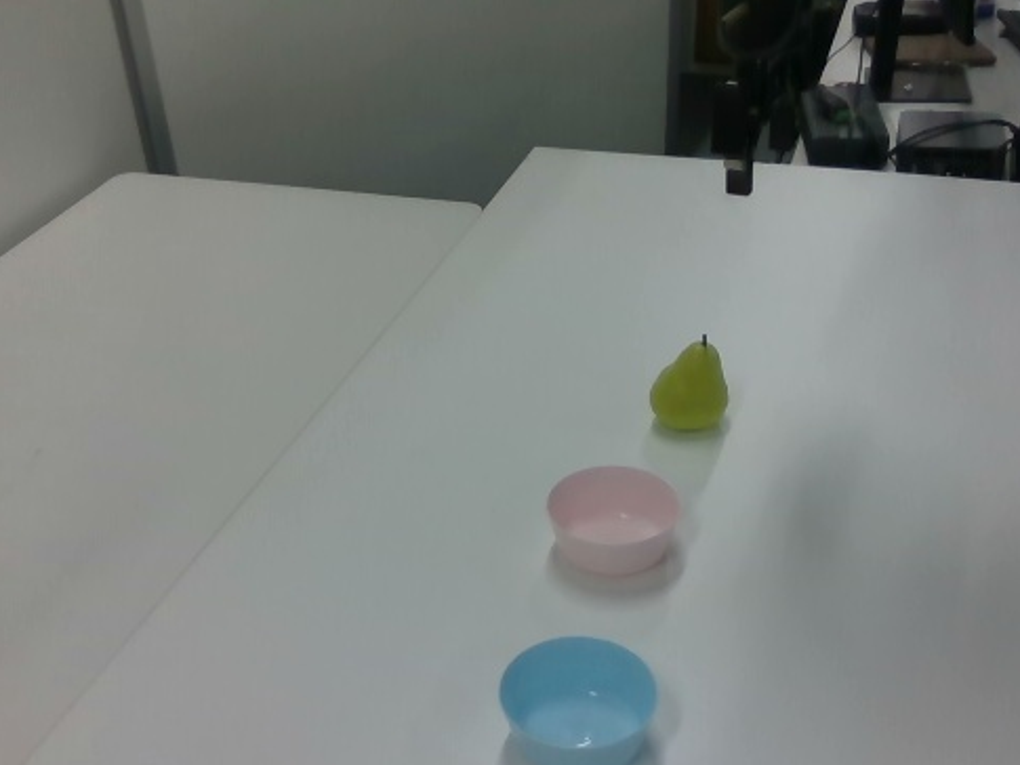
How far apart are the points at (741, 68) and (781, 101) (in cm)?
10.3
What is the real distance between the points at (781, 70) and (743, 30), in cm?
6.7
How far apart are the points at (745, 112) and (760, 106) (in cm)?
4.0
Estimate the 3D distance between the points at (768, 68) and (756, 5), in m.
0.062
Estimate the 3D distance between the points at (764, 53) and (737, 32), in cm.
2.7
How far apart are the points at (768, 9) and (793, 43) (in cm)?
3.8
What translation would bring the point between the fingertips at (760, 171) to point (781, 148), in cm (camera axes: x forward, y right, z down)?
2.5, 2.5, -2.7
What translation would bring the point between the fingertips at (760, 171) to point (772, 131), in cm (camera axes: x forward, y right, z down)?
1.9, 1.6, -4.0
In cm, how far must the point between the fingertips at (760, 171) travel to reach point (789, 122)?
5.2
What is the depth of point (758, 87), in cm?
103.8
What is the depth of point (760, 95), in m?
1.047
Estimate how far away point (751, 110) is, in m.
1.064
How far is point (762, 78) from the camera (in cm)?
104.1
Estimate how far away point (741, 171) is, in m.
1.068
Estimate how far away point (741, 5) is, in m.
1.007
